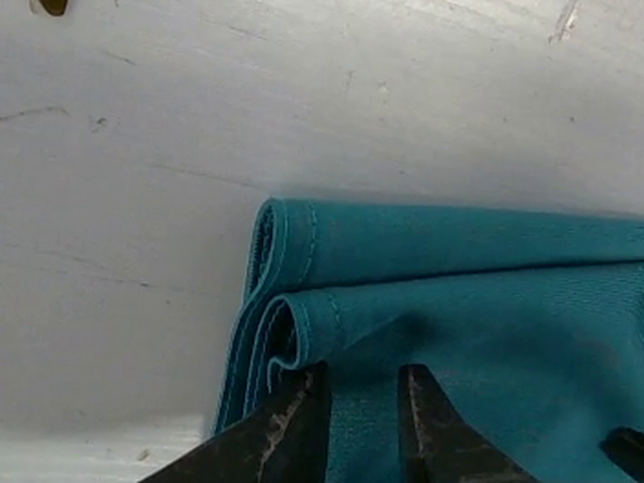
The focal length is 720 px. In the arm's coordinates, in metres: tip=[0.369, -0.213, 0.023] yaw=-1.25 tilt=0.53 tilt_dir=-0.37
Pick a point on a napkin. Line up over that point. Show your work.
Napkin: at (639, 330)
Where the gripper would land: (361, 380)
Error right in the picture ≈ 0.068 m
Error up in the picture ≈ -0.001 m
Picture right, in the arm's axes = (cos(yaw), sin(yaw)) = (cos(-1.25), sin(-1.25)) = (0.315, -0.949)
Picture up, in the arm's axes = (-sin(yaw), cos(yaw)) = (0.949, 0.315)
Move = error right · picture right + error up · picture up = 0.068 · (0.315, -0.949) + (-0.001) · (0.949, 0.315) = (0.020, -0.065) m
New position = tip + move = (0.369, -0.213) + (0.020, -0.065) = (0.389, -0.278) m
Distance to move = √(0.020² + (-0.065)²) = 0.068 m
Lined up to begin with (within 0.02 m)? 0.068 ≥ 0.02, so no
